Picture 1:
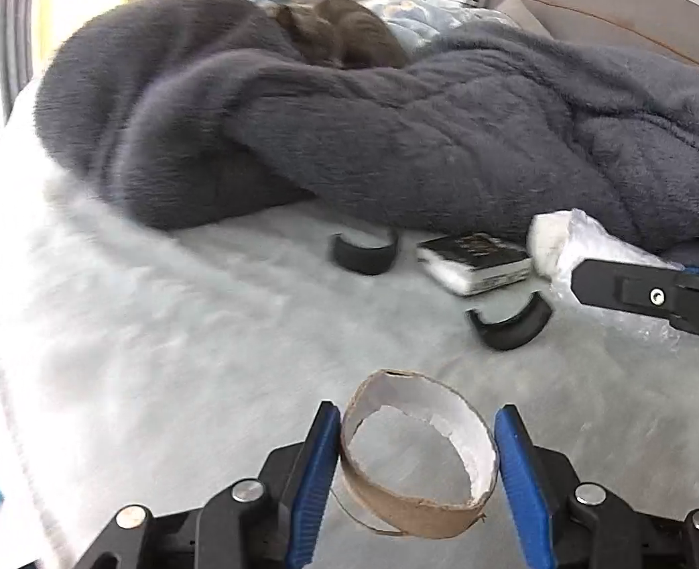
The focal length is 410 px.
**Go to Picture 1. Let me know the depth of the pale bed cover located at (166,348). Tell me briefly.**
0.195 m, roughly.

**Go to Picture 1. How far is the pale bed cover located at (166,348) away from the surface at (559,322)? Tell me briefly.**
Looks like 0.237 m.

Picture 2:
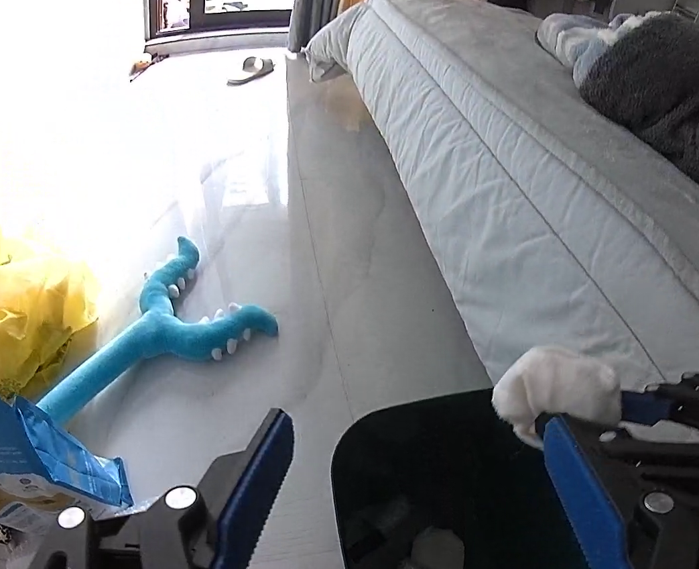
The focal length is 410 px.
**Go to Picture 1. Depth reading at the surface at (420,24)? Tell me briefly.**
0.727 m.

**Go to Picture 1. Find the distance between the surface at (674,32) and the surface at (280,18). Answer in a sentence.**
The distance is about 1.734 m.

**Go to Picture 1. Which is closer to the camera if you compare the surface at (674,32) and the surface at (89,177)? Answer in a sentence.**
The surface at (89,177) is nearer.

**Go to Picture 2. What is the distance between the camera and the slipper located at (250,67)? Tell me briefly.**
Maybe 1.449 m.

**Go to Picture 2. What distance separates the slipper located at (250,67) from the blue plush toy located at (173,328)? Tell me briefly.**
Approximately 1.255 m.

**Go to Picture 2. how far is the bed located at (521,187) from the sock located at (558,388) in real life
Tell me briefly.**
Best guess: 0.257 m.

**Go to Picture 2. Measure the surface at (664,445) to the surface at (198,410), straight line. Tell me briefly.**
Straight line: 0.587 m.

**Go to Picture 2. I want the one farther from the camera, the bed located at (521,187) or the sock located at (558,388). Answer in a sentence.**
It's the bed.

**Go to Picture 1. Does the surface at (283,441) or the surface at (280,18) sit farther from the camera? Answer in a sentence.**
The more distant is the surface at (280,18).

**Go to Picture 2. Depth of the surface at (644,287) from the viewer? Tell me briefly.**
Roughly 0.246 m from the viewpoint.

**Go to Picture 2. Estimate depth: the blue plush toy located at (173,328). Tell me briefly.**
Close to 0.610 m.

